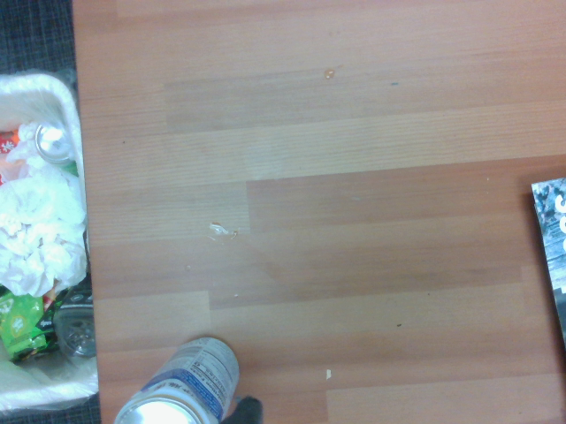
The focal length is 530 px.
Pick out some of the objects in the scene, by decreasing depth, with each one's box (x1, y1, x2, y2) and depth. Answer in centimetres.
- red wrapper: [0, 130, 19, 186], 63.4 cm
- crumpled white tissue: [0, 125, 87, 297], 61.7 cm
- green snack wrapper: [0, 291, 48, 360], 60.0 cm
- green snack wrapper: [62, 162, 79, 177], 58.4 cm
- white trash bin: [0, 73, 98, 416], 52.3 cm

